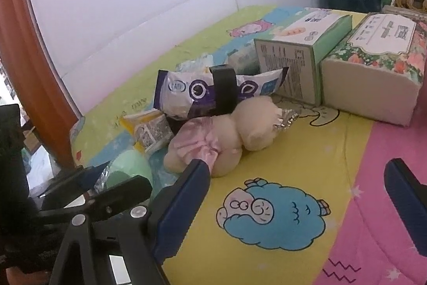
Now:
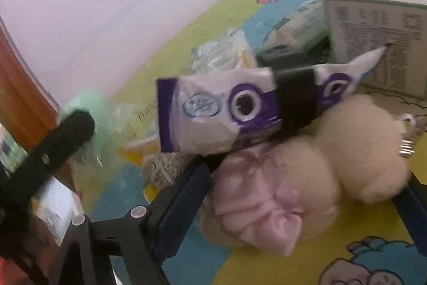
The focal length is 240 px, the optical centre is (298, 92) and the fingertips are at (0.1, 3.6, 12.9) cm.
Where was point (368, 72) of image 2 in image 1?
[269, 83]
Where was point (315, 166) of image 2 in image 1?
[228, 126]
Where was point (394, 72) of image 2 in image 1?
[294, 87]
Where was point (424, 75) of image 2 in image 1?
[312, 89]
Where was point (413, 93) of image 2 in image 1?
[308, 102]
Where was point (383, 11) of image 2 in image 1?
[283, 48]
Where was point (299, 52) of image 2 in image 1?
[237, 70]
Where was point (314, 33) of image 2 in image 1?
[252, 61]
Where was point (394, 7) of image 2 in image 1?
[289, 45]
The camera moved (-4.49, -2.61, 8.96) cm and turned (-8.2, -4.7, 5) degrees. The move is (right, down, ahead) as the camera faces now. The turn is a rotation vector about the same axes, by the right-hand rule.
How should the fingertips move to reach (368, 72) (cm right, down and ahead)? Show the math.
In image 1: (269, 83)
Lens distortion: small
With the camera's turn undone = (269, 83) rotated by (8.2, 4.7, -5) degrees = (286, 50)
Shift in x = 286 − 368 = -82 px
Pixels from centre = 286 − 298 = -12 px
Depth = (focal length × move right − pixels from centre × move ahead) ÷ shift = (240 × (-4.49) − (-12) × 8.96) ÷ (-82) = (-1077.6 − (-107.52)) ÷ (-82) = -970.08 ÷ (-82) = 11.8 cm
Right of the camera = (x − centre x) × depth ÷ focal length = (368 − 298) × 11.8 ÷ 240 = 3.4 cm
Down from the camera = (y − centre y) × depth ÷ focal length = (72 − 92) × 11.8 ÷ 240 = -1.0 cm
From the fingertips = (right, down, depth) − fingertips = (3.4, -1.0, 11.8) − (0.1, 3.6, 12.9) = (3.3, -4.6, -1.1) cm
Between the fingers? no
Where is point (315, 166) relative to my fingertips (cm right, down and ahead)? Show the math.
In image 1: (228, 126)
Lens distortion: small
With the camera's turn undone = (228, 126) rotated by (8.2, 4.7, -5) degrees = (251, 96)
Shift in y = 96 − 166 = -70 px
Pixels from centre = 96 − 92 = 4 px
Depth = (focal length × move down − pixels from centre × move ahead) ÷ shift = (240 × (-2.61) − 4 × 8.96) ÷ (-70) = (-626.4 − 35.84) ÷ (-70) = -662.24 ÷ (-70) = 9.5 cm
Right of the camera = (x − centre x) × depth ÷ focal length = (315 − 298) × 9.5 ÷ 240 = 0.7 cm
Down from the camera = (y − centre y) × depth ÷ focal length = (166 − 92) × 9.5 ÷ 240 = 2.9 cm
From the fingertips = (right, down, depth) − fingertips = (0.7, 2.9, 9.5) − (0.1, 3.6, 12.9) = (0.6, -0.7, -3.4) cm
Between the fingers? maybe
